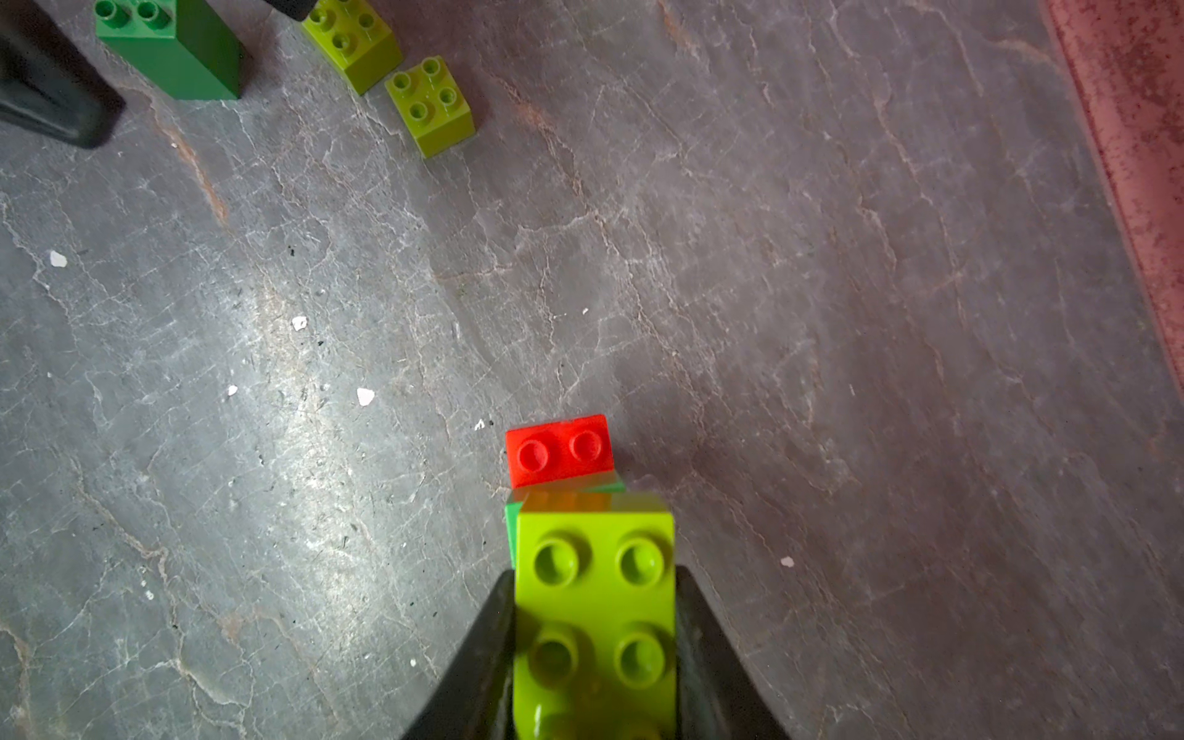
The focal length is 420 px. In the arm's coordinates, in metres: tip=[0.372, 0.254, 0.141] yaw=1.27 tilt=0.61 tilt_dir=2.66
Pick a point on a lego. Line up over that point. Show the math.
Lego: pixel (170, 37)
Where the gripper would land: (588, 598)
Gap right in the image ≈ -0.175 m
Gap up in the image ≈ 0.190 m
Image right, in the arm's axes = (cos(yaw), sin(yaw)) = (cos(1.27), sin(1.27)) = (0.296, 0.955)
Image up, in the arm's axes = (-sin(yaw), cos(yaw)) = (-0.955, 0.296)
Move = gap right · image right + gap up · image up = -0.175 · (0.296, 0.955) + 0.190 · (-0.955, 0.296) = (-0.233, -0.111) m
New position = tip + move = (0.372, 0.254) + (-0.233, -0.111) = (0.139, 0.143) m
Length of the move = √((-0.233)² + (-0.111)²) = 0.258 m
Lined up already (within 0.02 m)? 0.258 ≥ 0.02, so no
